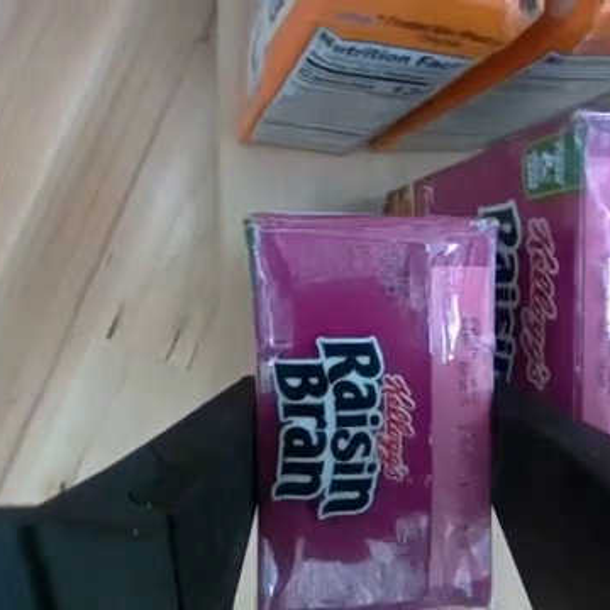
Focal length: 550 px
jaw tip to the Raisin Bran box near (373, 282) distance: 3 cm
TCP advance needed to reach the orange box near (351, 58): 3 cm
